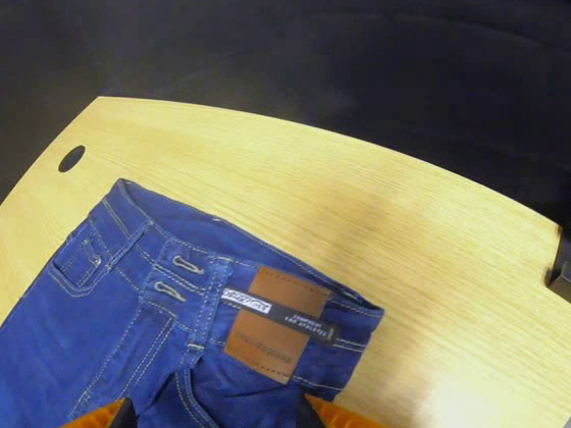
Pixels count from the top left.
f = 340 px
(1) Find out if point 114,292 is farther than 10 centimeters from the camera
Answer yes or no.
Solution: yes
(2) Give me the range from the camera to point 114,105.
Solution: 45.6 centimeters
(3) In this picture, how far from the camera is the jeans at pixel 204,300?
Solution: 20.1 centimeters
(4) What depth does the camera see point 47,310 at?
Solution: 24.6 centimeters
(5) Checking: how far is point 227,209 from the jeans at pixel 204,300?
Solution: 8.5 centimeters
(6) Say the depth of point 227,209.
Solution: 25.5 centimeters
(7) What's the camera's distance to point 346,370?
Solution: 16.0 centimeters
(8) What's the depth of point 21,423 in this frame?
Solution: 17.4 centimeters
